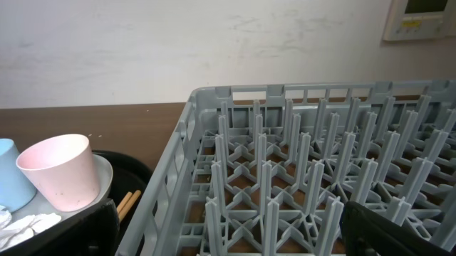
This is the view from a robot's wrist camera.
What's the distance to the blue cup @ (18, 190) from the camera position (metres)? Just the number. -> 0.312
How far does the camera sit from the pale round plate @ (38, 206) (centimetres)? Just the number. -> 32.4
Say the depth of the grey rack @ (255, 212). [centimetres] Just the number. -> 28.0
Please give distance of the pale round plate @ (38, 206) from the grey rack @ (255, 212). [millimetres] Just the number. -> 304
